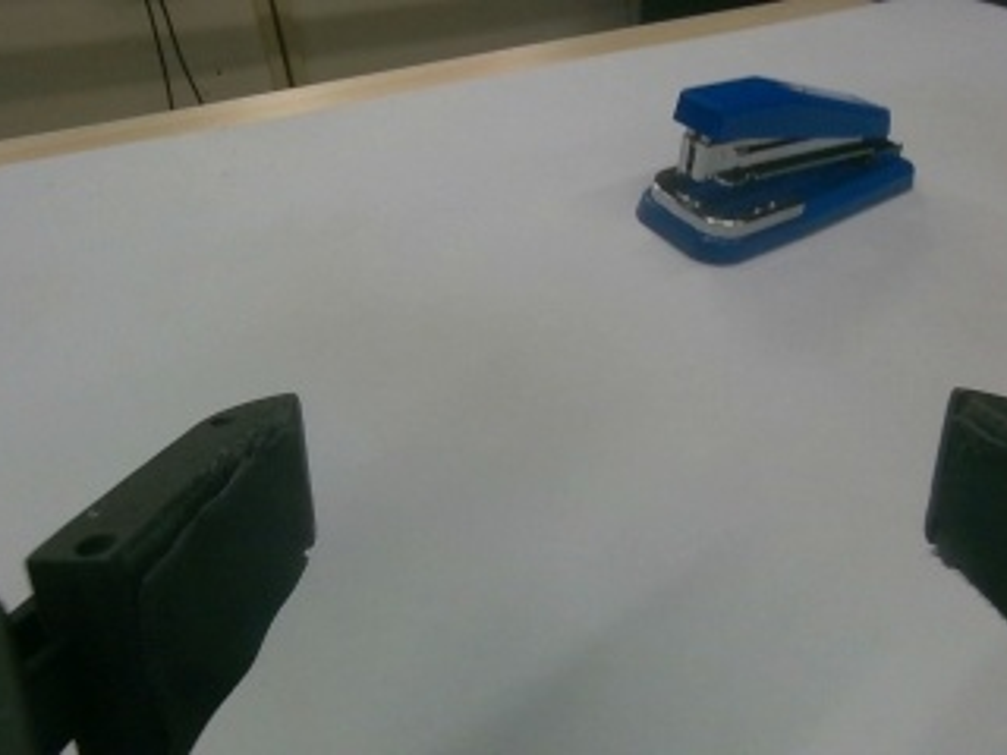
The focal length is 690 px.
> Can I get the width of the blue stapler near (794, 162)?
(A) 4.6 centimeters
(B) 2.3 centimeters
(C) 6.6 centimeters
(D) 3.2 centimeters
(C) 6.6 centimeters
